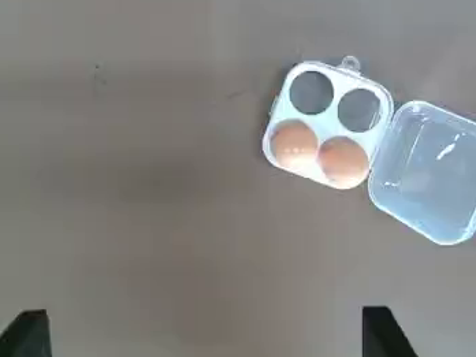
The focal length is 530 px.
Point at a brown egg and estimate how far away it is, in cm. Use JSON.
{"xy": [342, 157], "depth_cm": 45.5}
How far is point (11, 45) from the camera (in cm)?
52.0
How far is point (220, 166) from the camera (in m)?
0.527
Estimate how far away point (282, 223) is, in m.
0.534
